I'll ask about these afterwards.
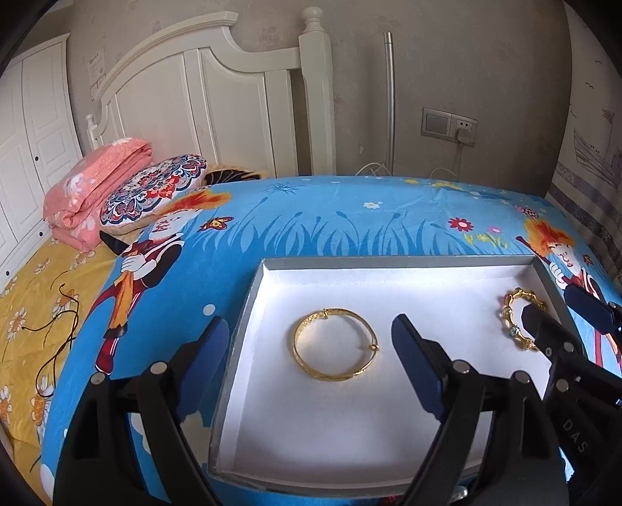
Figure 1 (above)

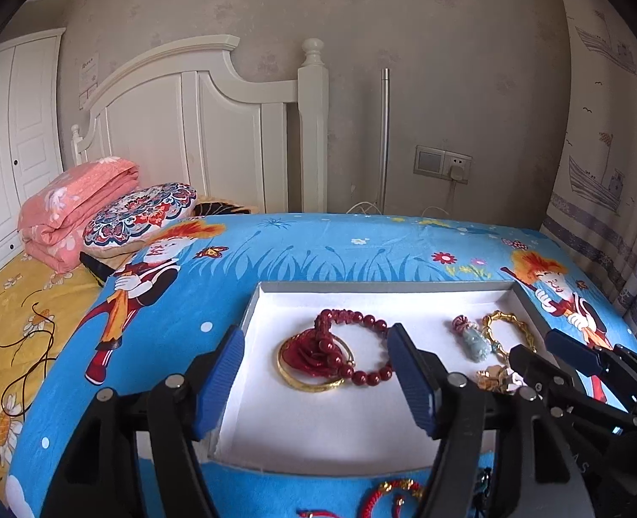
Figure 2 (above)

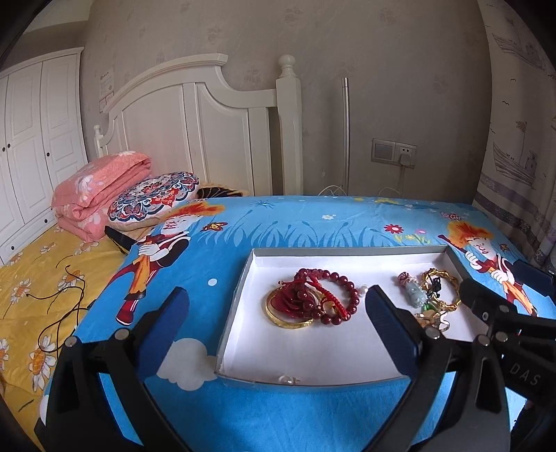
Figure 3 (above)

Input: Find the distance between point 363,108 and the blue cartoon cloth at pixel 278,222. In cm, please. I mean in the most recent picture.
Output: 56.5 cm
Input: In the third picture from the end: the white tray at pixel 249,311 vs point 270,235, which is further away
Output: Point 270,235
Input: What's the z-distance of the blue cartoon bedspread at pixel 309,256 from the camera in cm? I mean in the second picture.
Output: 34.3 cm
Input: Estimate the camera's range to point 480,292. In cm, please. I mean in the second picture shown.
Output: 24.7 cm
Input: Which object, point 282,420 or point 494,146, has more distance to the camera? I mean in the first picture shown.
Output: Point 494,146
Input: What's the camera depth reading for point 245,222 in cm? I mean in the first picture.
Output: 30.1 cm
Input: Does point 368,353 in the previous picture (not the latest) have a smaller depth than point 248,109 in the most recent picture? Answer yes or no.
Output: Yes
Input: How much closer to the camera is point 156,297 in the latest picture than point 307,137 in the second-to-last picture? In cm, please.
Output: 43.5 cm
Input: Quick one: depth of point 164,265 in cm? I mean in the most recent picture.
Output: 29.7 cm
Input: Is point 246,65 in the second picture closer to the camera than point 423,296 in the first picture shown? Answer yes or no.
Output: No
